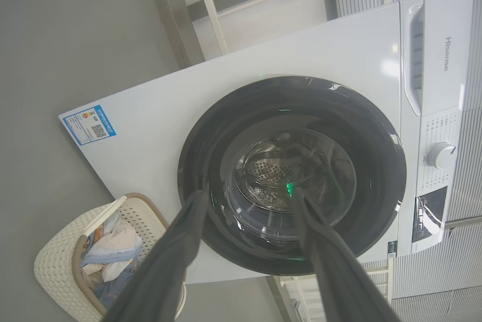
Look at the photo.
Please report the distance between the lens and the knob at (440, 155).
Approximately 17.3 in
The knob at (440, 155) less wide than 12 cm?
Yes
